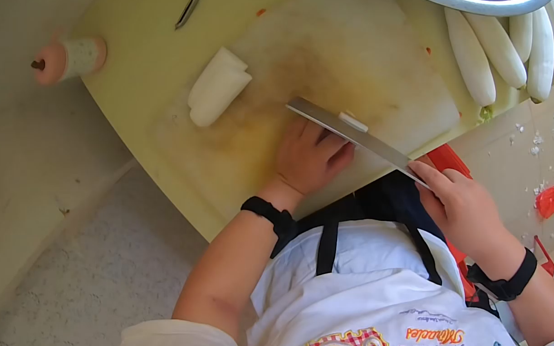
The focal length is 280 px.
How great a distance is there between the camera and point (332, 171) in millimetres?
394

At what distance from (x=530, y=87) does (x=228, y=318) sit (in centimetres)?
58.4

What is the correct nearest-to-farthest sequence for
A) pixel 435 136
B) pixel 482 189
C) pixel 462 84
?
pixel 482 189, pixel 462 84, pixel 435 136

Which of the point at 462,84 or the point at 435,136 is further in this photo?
the point at 435,136

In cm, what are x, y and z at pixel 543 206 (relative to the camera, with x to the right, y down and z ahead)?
(170.9, 16.5, 117.0)

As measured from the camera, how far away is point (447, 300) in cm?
23.9

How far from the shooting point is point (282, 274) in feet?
1.329

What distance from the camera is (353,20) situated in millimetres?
336

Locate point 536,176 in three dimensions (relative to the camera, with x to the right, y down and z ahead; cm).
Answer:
(155.6, -3.0, 114.2)

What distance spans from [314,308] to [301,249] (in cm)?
16.1

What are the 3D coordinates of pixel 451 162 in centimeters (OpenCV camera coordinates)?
(59.8, -4.9, 82.5)

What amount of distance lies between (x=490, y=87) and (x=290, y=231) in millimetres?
395

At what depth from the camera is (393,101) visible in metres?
0.381

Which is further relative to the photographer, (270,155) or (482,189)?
(270,155)

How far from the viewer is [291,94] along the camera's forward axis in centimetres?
39.8

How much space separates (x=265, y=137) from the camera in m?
0.426

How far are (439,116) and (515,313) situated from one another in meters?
0.314

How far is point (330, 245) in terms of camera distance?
14.35 inches

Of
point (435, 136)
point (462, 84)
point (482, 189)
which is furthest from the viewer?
point (435, 136)

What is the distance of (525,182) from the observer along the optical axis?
3.839 feet

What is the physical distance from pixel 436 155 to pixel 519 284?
702 millimetres

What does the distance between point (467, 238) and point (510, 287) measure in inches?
3.45
